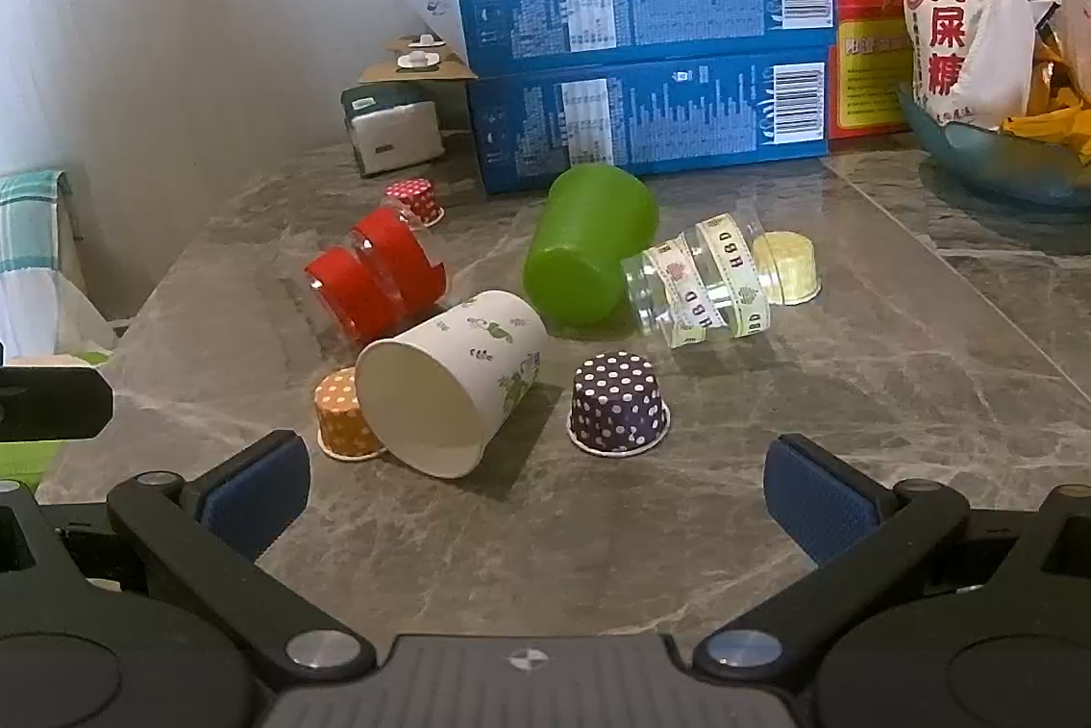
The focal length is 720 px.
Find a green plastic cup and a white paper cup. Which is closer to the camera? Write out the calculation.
Green plastic cup: at (603, 214), depth ≈ 41.2 cm
White paper cup: at (437, 389), depth ≈ 29.9 cm
Compare the depths: 29.9 < 41.2
Answer: white paper cup
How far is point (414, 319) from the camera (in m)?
0.441
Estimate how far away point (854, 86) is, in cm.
59.2
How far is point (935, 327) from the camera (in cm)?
35.9
